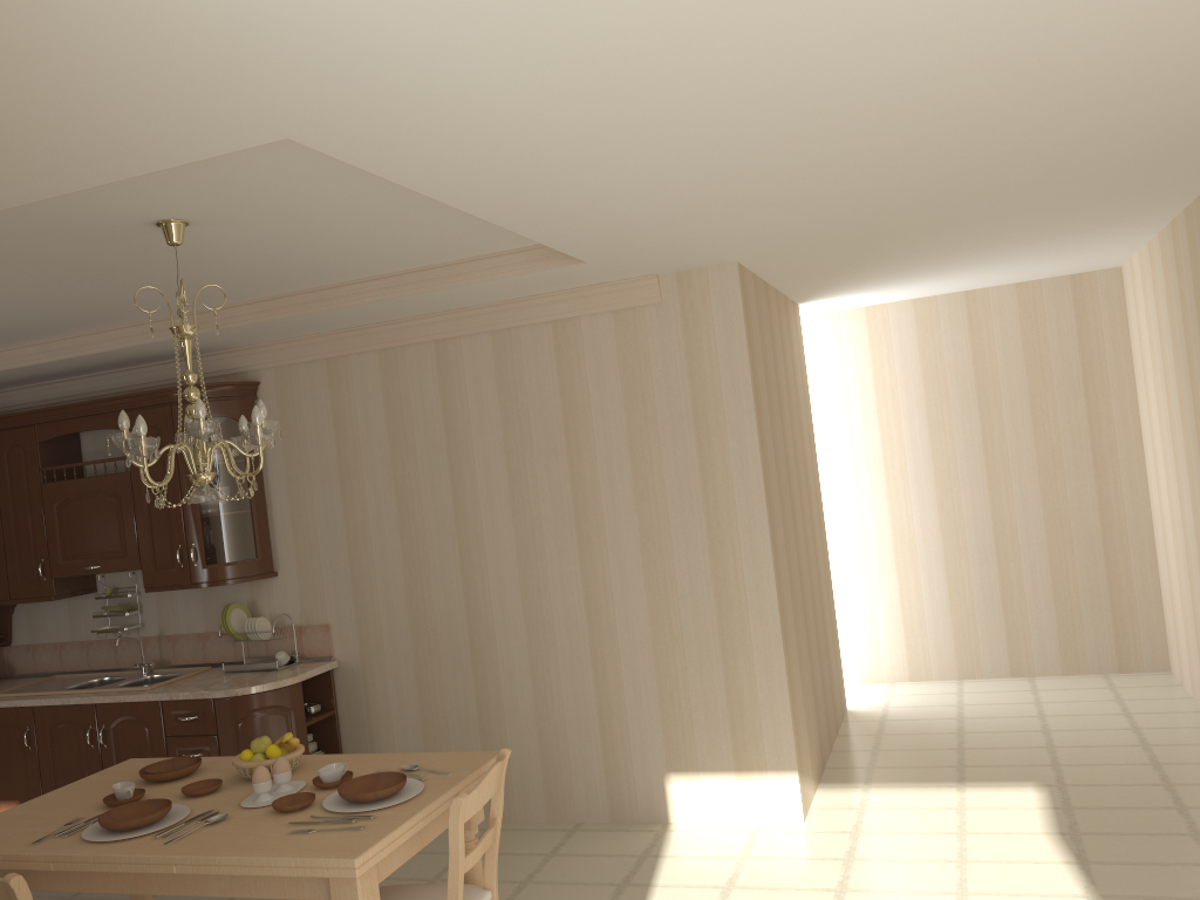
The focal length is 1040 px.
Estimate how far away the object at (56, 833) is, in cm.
314.2
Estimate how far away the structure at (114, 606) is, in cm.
571.5
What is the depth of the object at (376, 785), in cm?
310.7
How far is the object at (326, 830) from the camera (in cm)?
285.2
